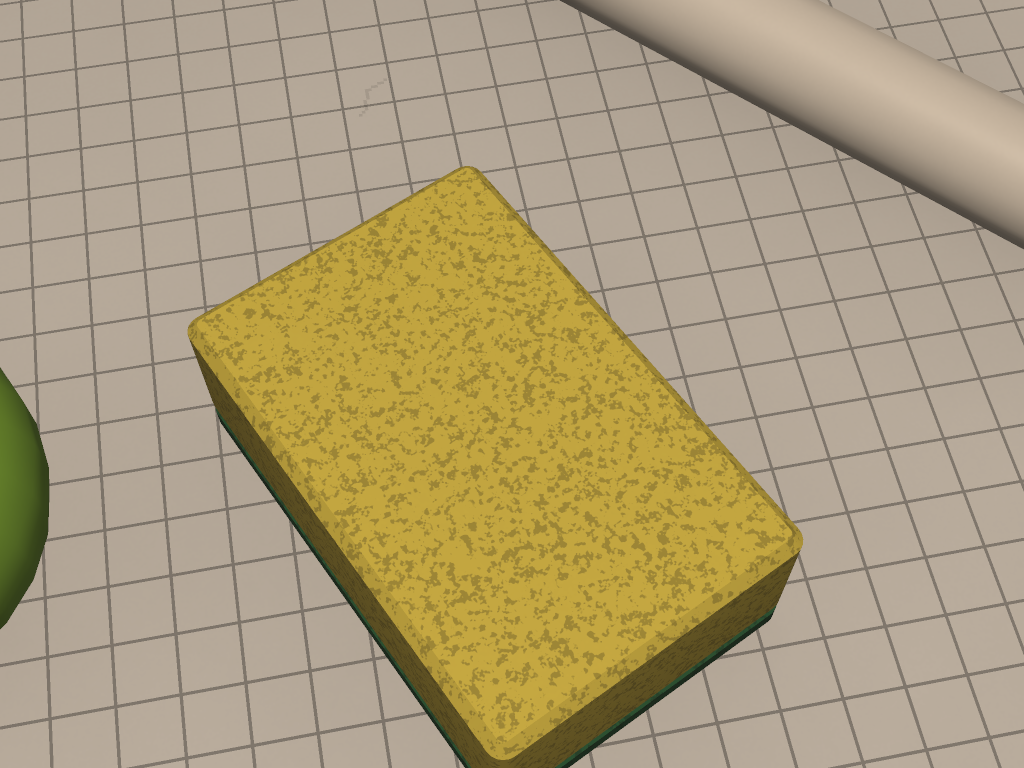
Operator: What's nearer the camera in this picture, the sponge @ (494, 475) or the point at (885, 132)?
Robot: the sponge @ (494, 475)
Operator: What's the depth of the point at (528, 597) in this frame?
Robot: around 22.7 cm
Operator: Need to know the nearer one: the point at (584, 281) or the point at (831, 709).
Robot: the point at (831, 709)
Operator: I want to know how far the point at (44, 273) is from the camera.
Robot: around 29.8 cm
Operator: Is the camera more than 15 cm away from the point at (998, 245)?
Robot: yes
